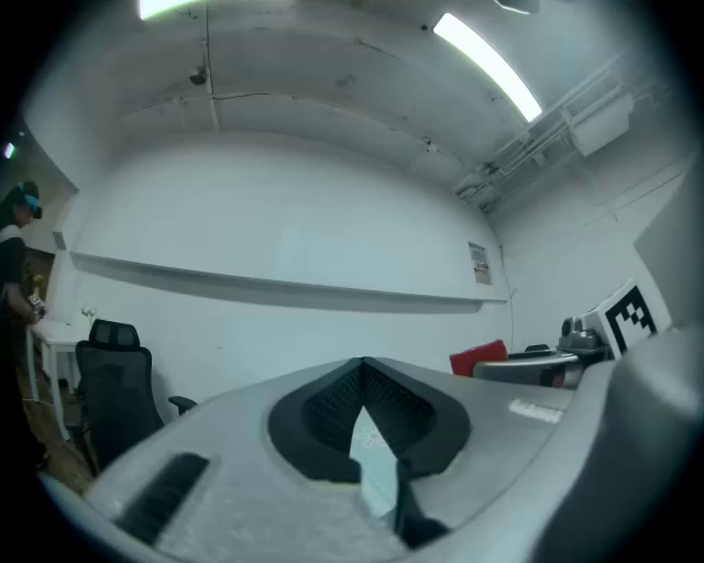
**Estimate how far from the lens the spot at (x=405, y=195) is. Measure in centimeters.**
167.5 centimeters

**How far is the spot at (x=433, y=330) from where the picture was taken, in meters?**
1.539 meters

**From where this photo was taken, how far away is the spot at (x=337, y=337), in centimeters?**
122.0 centimeters

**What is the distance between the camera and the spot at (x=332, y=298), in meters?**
1.293 meters

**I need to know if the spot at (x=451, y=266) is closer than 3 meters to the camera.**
yes

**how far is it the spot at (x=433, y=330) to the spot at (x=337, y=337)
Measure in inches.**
38.8 inches

